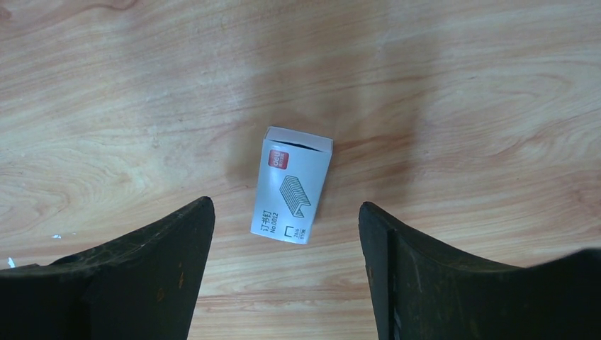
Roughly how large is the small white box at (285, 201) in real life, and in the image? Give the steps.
Real size ≈ 5.6 cm
Opposite edges: (278, 240), (300, 131)
Size in the image = √((300 - 278)² + (240 - 131)²) = 111 px
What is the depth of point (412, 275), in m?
0.080
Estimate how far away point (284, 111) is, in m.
0.139
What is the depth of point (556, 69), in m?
0.115
